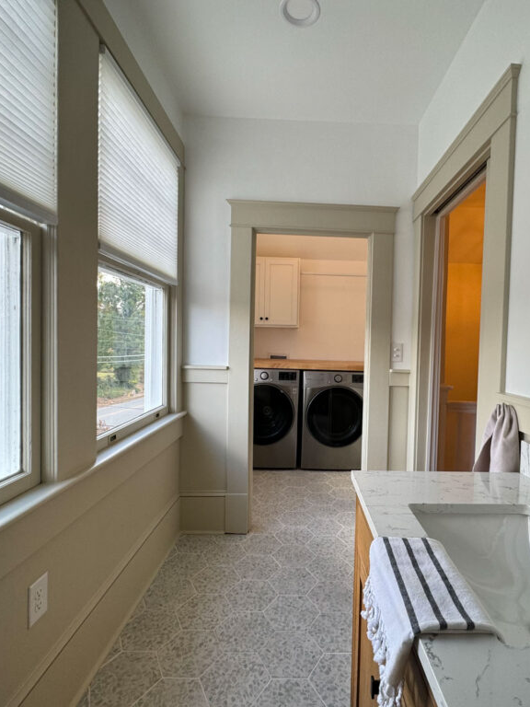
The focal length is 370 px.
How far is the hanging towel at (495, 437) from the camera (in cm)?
127.2
